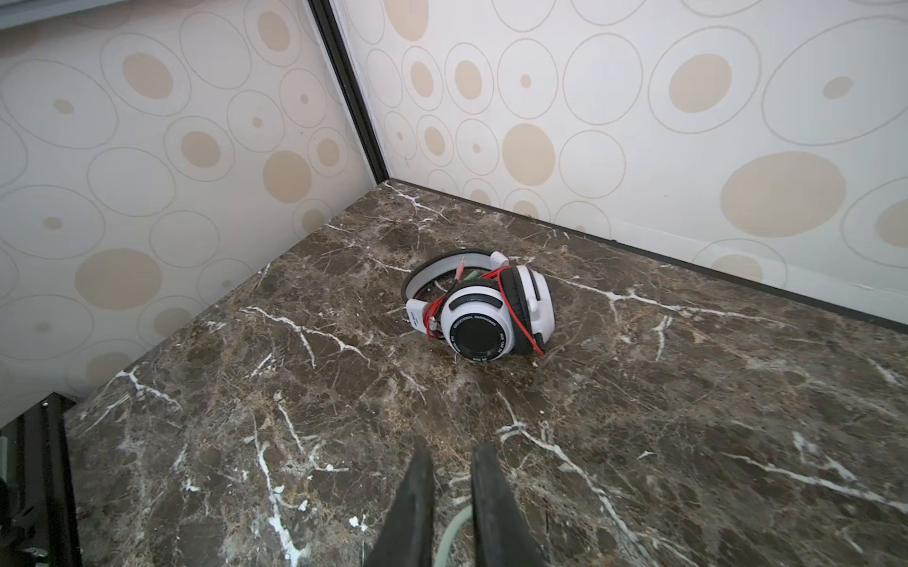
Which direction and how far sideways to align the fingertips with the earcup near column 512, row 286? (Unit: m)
Close to 0.070 m to the right.

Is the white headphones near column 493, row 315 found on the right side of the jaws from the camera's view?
yes

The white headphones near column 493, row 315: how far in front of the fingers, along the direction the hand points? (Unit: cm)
The white headphones near column 493, row 315 is 23.8 cm ahead.

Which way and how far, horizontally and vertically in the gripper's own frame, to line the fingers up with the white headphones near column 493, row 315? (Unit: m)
Go 0.048 m to the right and 0.106 m down.

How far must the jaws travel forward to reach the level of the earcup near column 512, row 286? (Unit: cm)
25.5 cm ahead.

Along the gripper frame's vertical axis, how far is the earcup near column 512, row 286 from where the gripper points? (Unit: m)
For the arm to point straight at the earcup near column 512, row 286, its up/down shift in the gripper's own frame is 0.081 m down.

